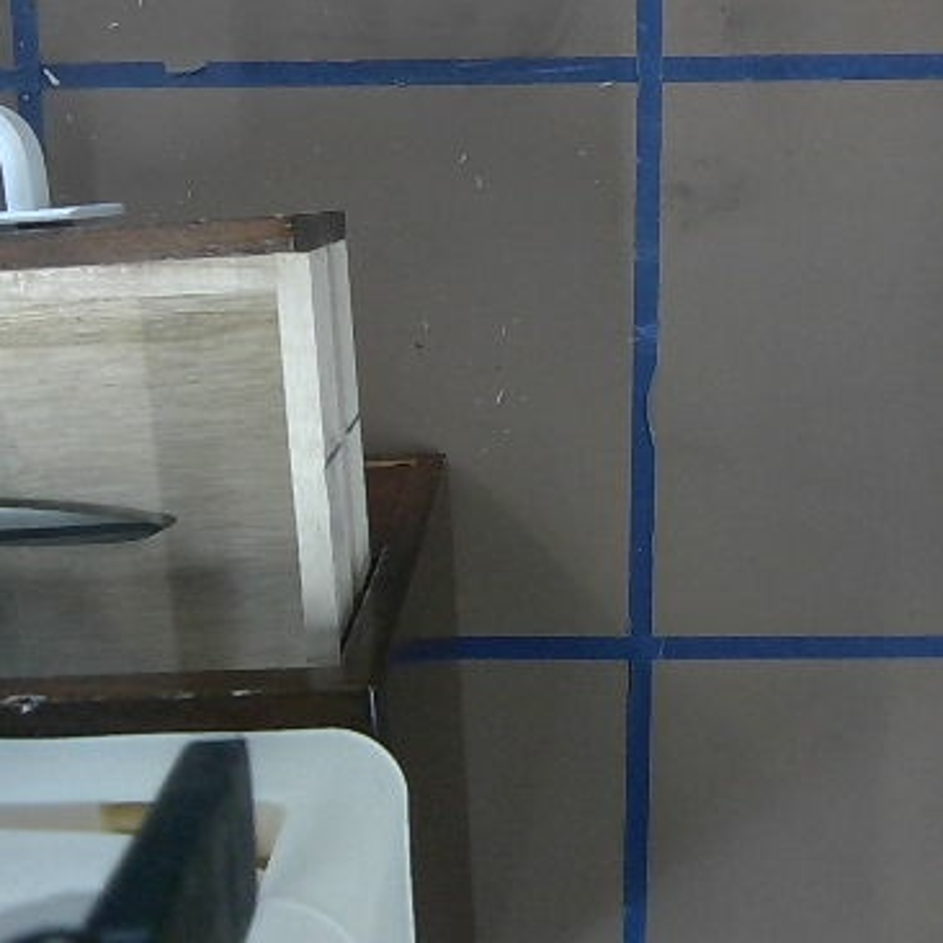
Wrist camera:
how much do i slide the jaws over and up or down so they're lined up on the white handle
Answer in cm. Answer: left 20.0, up 8.7
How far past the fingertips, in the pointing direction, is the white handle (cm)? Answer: 29.7
